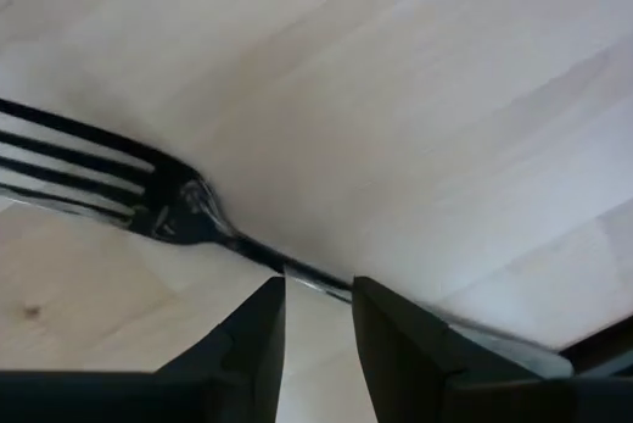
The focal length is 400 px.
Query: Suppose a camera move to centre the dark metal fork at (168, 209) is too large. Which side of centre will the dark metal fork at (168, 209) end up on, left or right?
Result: right
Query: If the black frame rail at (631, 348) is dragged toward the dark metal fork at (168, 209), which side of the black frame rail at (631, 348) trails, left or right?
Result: right
